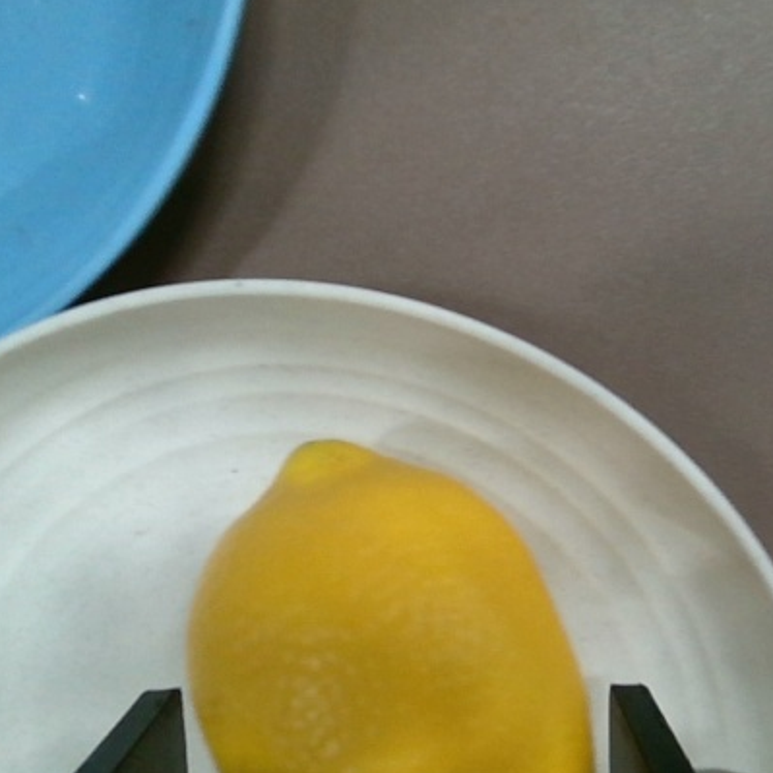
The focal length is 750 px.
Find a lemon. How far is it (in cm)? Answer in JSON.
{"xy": [392, 702], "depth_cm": 12.0}
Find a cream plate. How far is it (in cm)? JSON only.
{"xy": [22, 524], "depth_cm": 15.8}
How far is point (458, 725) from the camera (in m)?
0.12
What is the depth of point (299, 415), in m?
0.15
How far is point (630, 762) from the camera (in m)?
0.13
